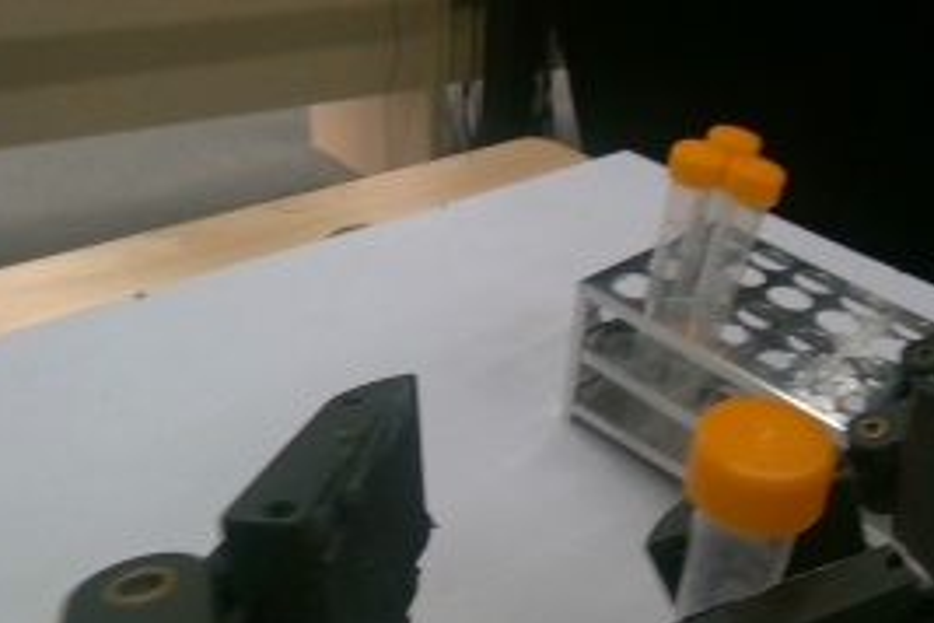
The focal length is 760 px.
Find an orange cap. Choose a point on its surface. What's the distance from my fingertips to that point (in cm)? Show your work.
Where the fingertips would meet: pixel (651, 430), depth ≈ 11.2 cm
Orange cap: pixel (760, 460), depth ≈ 11.7 cm
Ahead = object depth − fingertip depth = 11.7 − 11.2 = 0.5 cm
Right of the fingertips ≈ 1.7 cm
Down from the fingertips ≈ 0.5 cm
Total distance = √(ahead² + right² + down²) = √(0.5² + 1.7² + 0.5²) = 1.8 cm
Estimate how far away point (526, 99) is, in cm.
150.4
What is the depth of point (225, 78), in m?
1.453
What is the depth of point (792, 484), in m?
0.117
